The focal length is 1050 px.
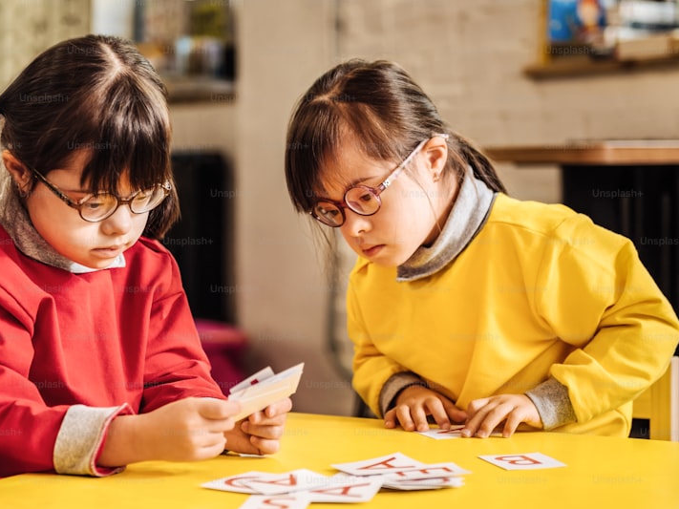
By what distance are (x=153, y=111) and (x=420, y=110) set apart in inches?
17.5

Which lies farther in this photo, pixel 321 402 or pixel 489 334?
pixel 321 402

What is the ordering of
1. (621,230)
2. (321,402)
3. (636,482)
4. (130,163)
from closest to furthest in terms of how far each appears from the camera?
(636,482)
(130,163)
(621,230)
(321,402)

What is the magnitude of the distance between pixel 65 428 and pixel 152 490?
5.2 inches

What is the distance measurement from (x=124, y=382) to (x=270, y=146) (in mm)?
2747

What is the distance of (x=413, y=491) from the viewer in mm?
1004

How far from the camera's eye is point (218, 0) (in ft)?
14.1

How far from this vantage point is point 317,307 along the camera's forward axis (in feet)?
12.8

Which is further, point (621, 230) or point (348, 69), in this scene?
point (621, 230)

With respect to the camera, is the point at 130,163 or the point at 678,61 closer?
the point at 130,163

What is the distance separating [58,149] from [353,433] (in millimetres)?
493

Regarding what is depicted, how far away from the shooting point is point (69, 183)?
47.7 inches

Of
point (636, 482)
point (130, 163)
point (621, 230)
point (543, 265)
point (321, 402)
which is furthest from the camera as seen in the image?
point (321, 402)

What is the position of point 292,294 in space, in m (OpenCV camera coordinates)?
(-0.18, 0.15, 3.99)

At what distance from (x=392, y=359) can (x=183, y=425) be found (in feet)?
2.00

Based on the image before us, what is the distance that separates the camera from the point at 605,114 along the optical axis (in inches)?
119

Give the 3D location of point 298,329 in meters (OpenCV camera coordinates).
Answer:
(-0.16, 0.28, 3.96)

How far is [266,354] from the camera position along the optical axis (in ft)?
13.4

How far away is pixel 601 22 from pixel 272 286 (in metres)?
1.64

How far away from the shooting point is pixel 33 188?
1241 millimetres

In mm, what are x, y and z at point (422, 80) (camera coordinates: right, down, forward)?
(275, -575, 3475)

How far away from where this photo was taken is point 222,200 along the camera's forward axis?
4.36 metres

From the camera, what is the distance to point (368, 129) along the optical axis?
4.88 feet
